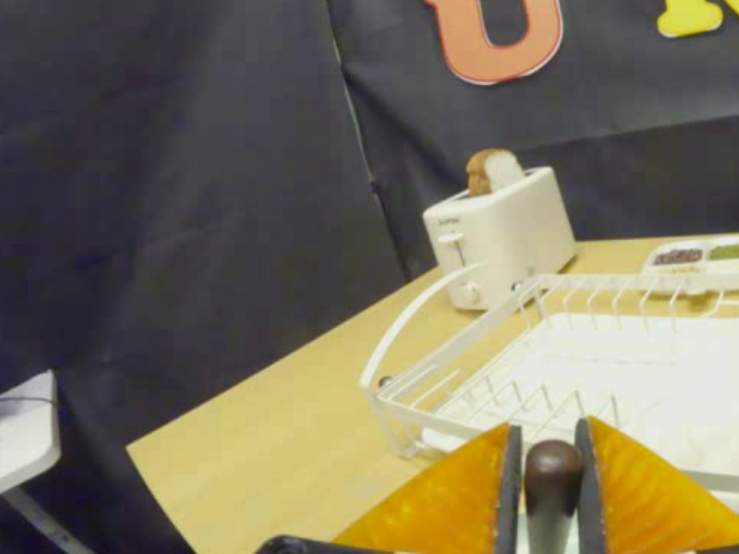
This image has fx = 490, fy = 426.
spatial distance the orange ribbed plate seen at (671, 501) to the surface at (660, 390) ... 10.9 inches
distance from camera to the white toaster seen at (495, 239) ... 21.7 inches
the surface at (232, 85) / the white toaster seen at (495, 239) distance ... 27.6 inches
depth of the small divided dish seen at (703, 257) ... 20.9 inches
